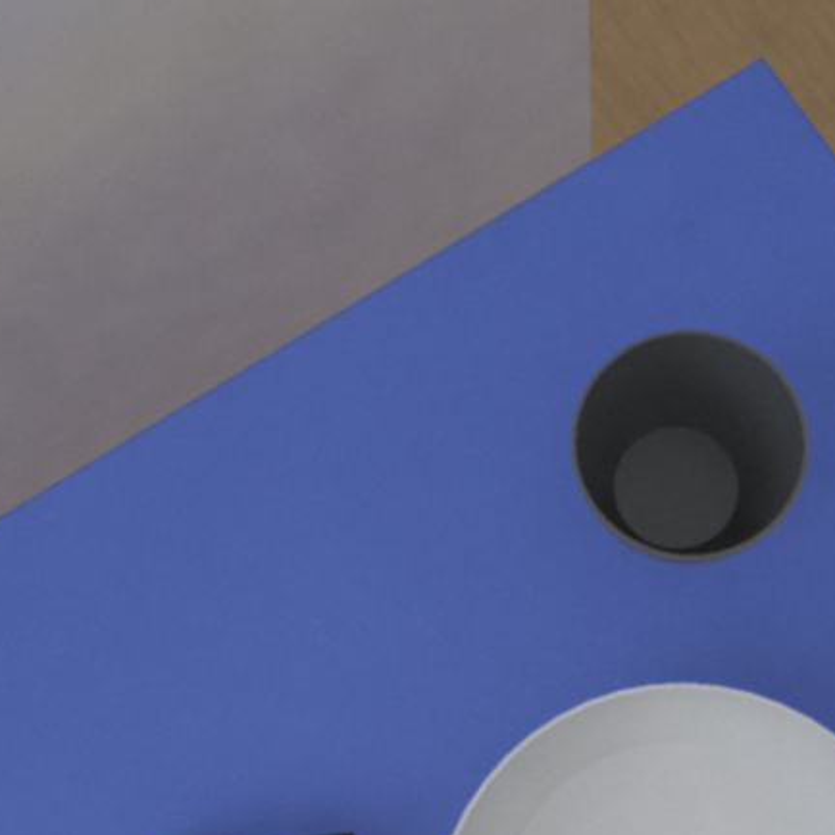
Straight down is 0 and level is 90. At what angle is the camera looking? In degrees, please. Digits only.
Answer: 16
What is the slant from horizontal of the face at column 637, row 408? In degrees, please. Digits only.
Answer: 77
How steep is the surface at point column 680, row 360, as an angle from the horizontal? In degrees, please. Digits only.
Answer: 83
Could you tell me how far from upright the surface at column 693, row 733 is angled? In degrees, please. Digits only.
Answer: 38
